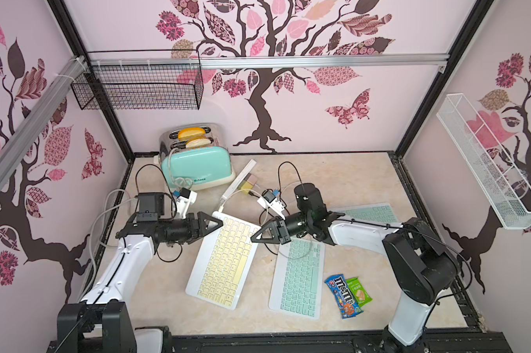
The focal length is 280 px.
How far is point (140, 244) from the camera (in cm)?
56.7
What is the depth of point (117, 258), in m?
0.524
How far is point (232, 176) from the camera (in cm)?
111.4
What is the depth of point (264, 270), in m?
0.910
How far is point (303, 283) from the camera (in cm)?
87.6
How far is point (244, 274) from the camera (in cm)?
79.5
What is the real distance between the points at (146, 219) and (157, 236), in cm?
7.1
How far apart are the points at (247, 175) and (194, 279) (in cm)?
46.3
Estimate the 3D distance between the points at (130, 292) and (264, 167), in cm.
77.7
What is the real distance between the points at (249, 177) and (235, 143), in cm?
21.0
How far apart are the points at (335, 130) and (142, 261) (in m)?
0.921
